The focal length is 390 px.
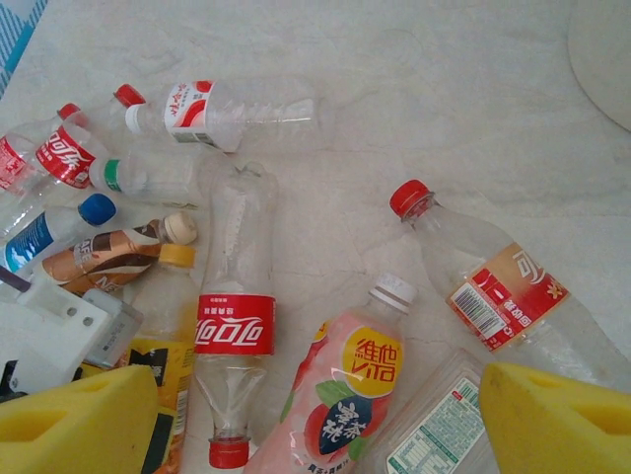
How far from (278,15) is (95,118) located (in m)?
0.269

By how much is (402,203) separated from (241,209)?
13.6 centimetres

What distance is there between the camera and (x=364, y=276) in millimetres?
327

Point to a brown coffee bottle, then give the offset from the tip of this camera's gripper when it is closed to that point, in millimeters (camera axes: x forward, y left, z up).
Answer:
(108,252), offset (275, 194, 22)

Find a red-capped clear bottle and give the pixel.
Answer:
[493,286]

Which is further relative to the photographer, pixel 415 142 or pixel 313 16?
pixel 313 16

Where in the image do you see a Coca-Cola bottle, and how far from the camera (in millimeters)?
(234, 326), 295 millimeters

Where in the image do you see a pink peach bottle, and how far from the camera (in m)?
(345, 395), 0.248 m

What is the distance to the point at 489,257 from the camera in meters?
0.242

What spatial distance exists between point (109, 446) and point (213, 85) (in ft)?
1.124

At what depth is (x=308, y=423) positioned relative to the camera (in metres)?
0.255

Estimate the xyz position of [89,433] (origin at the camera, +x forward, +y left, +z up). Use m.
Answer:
(0.067, 0.039, -0.034)

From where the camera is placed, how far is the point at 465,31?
0.352 meters

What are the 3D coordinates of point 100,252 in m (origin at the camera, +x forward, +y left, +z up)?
(0.368, 0.201, -0.013)

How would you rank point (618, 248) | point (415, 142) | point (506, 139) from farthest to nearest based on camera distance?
point (415, 142) > point (506, 139) > point (618, 248)

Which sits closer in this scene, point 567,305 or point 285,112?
point 567,305

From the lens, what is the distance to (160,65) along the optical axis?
48.2 cm

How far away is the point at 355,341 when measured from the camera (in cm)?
25.2

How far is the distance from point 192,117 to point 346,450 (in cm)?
30.4

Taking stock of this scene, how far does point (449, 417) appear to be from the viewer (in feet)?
0.753

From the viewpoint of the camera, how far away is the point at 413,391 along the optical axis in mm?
292
